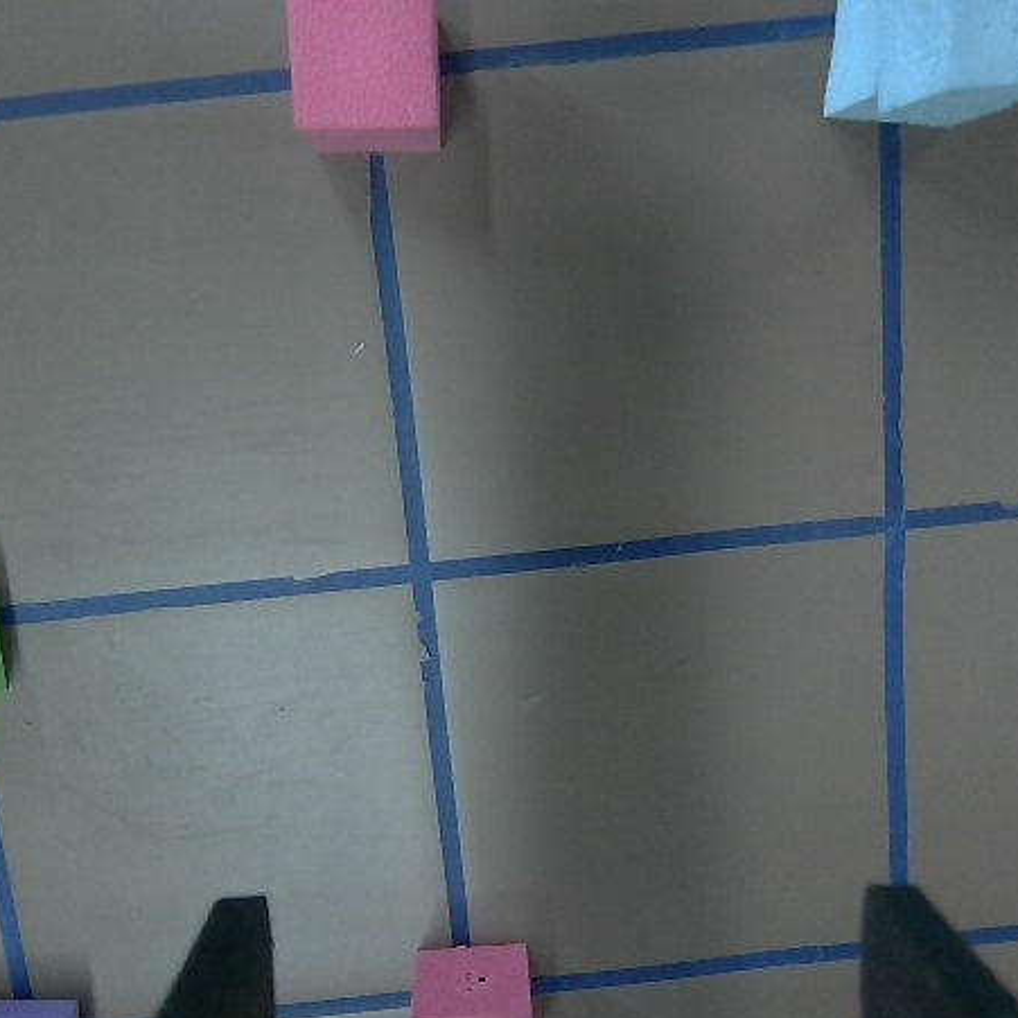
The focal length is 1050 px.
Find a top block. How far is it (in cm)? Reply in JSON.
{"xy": [362, 55], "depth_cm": 42.3}
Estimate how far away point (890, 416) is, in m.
0.518
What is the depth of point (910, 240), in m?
0.502
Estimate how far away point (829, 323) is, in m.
0.508
